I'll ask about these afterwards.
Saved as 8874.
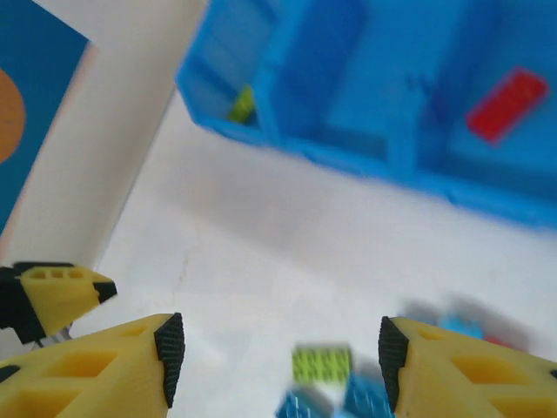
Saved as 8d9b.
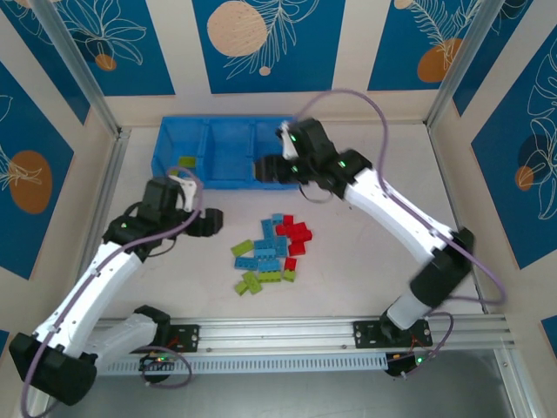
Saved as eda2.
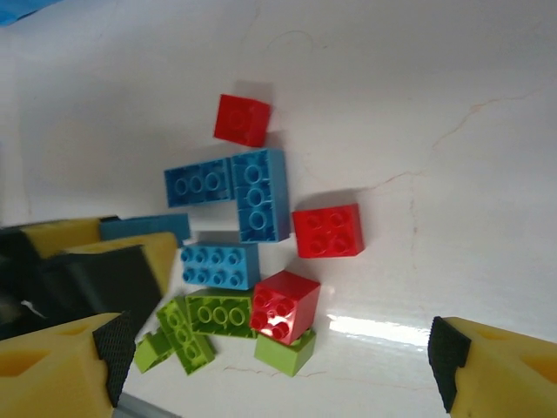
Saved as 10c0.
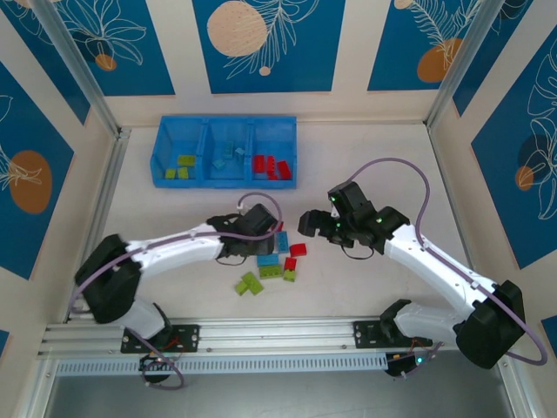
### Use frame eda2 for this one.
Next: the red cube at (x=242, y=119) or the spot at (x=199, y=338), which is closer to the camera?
red cube at (x=242, y=119)

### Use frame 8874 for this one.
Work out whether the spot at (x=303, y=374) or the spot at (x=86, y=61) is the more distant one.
spot at (x=86, y=61)

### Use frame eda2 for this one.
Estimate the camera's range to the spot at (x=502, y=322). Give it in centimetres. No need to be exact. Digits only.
19

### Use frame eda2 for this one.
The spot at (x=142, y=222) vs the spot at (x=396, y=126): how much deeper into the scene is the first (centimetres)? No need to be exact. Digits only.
3

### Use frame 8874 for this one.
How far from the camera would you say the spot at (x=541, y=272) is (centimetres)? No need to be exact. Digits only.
28

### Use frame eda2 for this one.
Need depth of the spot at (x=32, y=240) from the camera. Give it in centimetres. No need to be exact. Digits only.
22

